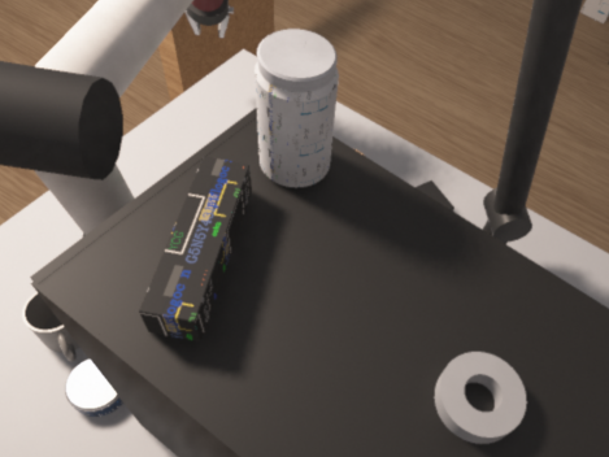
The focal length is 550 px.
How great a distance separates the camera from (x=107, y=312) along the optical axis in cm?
47.7

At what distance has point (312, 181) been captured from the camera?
1.820 ft

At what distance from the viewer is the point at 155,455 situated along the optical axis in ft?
2.655

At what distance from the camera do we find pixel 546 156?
2.291 m

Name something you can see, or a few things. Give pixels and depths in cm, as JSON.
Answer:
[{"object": "jar", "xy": [295, 105], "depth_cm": 47.1}, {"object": "can", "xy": [90, 391], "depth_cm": 82.9}]

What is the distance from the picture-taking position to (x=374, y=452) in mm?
410

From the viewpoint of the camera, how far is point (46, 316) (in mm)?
920

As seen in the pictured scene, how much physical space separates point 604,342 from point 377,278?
0.712 feet

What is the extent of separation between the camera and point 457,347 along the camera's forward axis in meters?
0.464

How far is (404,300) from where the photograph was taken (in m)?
0.490

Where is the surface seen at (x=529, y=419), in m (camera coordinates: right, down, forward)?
(0.186, 0.159, 0.426)

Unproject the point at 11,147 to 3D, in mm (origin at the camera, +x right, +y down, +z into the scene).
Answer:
(-274, -74, 560)
